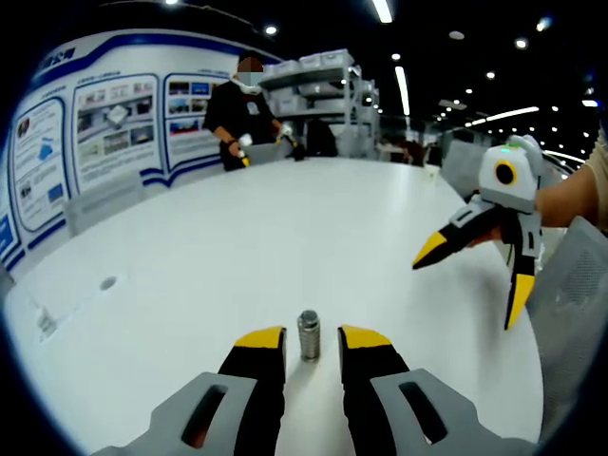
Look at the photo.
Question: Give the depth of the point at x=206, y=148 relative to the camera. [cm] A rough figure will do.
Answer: 200

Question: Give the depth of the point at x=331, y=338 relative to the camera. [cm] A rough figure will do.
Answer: 17

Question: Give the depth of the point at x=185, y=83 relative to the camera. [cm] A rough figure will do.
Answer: 141

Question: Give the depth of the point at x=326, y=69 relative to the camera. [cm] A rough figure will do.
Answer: 171

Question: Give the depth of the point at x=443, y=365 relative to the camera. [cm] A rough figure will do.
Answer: 12

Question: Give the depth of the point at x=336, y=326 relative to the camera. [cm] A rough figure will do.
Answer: 18

